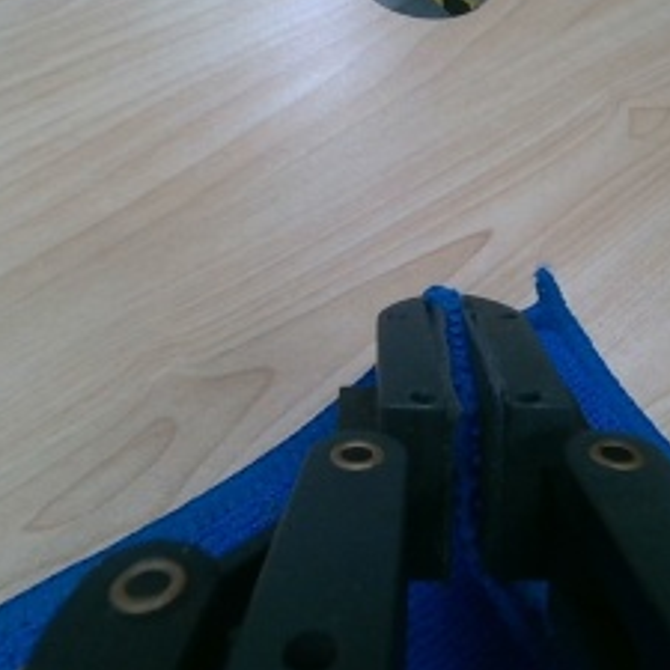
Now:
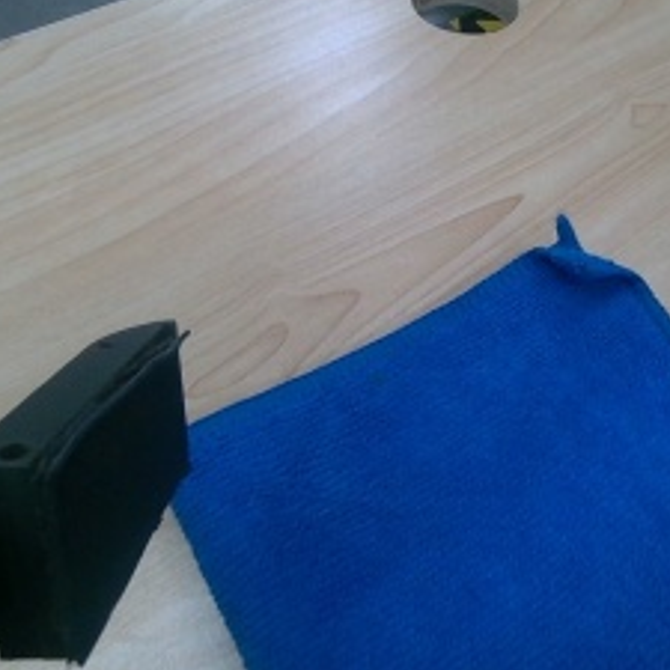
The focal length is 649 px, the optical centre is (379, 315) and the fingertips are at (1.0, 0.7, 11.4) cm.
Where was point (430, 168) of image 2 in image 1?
[375, 195]
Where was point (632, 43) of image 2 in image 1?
[630, 29]
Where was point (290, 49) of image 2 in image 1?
[207, 38]
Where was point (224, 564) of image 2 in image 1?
out of view
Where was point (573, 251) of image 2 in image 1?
[555, 312]
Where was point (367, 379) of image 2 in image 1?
[261, 511]
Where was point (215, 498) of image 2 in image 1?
out of view
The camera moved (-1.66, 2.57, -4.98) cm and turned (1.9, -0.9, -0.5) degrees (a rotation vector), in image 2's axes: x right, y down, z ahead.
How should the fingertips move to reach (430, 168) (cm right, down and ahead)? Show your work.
In image 1: (375, 195)
Lens distortion: small
With the camera's turn undone = (375, 195) rotated by (-1.9, 0.9, 0.5) degrees = (386, 217)
Shift in y = 217 - 168 = 49 px
Pixels from centre = 217 - 315 = -98 px
Depth = (focal length * move down - pixels from centre * move ahead) / shift = (649 * 2.57 - (-98) * (-4.98)) / 49 = (1667.93 - 488.04) / 49 = 1179.89 / 49 = 24.1 cm
Right of the camera = (x - centre x) * depth / focal length = (430 - 379) * 24.1 / 649 = 1.9 cm
Down from the camera = (y - centre y) * depth / focal length = (168 - 315) * 24.1 / 649 = -5.5 cm
Offset = (right, down, depth) - fingertips = (1.9, -5.5, 24.1) - (1.0, 0.7, 11.4) = (0.9, -6.2, 12.7) cm
Between the fingers? no
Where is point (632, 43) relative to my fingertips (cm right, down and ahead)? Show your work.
In image 1: (630, 29)
Lens distortion: small, but the shift is too small to rely on once the turn is undone
Estimated depth ~ 28.4 cm
Right of the camera ~ 11.2 cm
Down from the camera ~ -12.0 cm
Offset = (right, down, depth) - fingertips = (11.2, -12.0, 28.4) - (1.0, 0.7, 11.4) = (10.2, -12.7, 17.0) cm
Between the fingers? no
